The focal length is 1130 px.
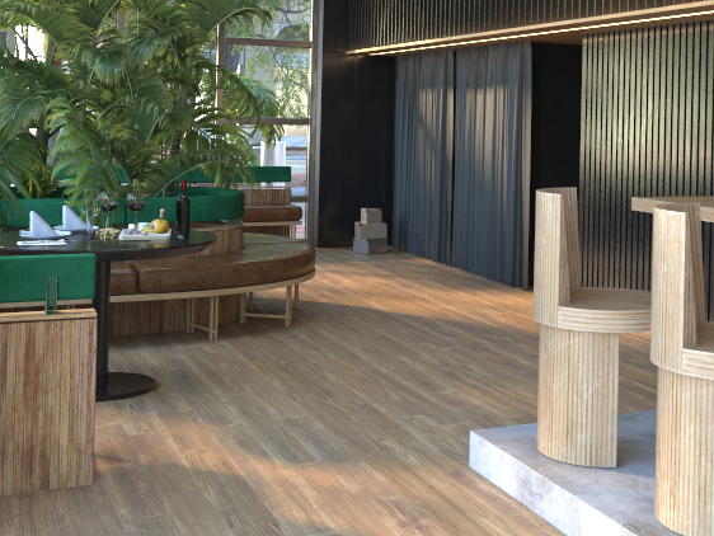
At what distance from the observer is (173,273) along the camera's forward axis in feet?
22.7

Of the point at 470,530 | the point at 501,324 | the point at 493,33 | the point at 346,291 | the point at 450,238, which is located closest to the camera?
the point at 470,530

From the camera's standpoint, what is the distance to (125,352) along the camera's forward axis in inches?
270

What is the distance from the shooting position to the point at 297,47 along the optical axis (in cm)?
1189

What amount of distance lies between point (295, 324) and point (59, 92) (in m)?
2.10

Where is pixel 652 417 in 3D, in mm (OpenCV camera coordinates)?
(1235, 630, 4727)

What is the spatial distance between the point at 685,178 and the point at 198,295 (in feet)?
10.1

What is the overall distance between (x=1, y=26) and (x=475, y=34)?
3378 mm

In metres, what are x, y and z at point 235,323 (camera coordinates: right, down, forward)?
(-0.78, 0.35, 7.75)

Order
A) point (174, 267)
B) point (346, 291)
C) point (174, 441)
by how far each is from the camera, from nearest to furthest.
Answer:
point (174, 441) → point (174, 267) → point (346, 291)

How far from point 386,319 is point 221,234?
1247mm

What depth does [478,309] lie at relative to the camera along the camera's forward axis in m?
8.24

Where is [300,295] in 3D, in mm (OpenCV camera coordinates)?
(-417, 197, 8902)

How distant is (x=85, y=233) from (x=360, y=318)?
236 centimetres

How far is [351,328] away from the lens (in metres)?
7.55

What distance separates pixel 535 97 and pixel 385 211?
131 inches

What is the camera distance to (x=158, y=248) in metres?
5.46

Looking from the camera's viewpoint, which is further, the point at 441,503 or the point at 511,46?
the point at 511,46

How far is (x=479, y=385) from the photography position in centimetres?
595

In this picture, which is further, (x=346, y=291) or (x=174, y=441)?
(x=346, y=291)

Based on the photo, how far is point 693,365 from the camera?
10.8ft

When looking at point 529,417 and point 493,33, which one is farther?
point 493,33

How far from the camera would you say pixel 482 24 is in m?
8.68
